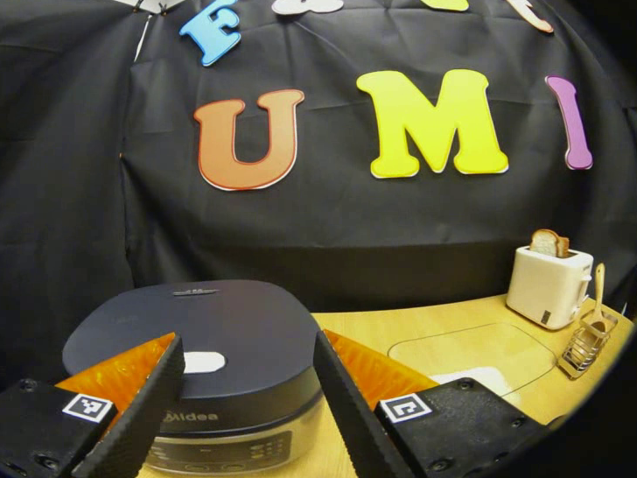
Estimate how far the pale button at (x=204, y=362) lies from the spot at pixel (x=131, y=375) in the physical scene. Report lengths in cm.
7.0 cm
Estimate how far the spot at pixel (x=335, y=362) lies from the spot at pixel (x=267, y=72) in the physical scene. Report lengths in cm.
78.8 cm
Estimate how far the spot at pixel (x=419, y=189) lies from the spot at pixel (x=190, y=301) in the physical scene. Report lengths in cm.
52.2 cm
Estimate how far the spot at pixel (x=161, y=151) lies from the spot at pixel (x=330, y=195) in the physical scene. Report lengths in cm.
50.5 cm
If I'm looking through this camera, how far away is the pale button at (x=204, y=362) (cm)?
15.2 cm
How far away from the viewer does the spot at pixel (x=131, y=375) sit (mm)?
86 mm
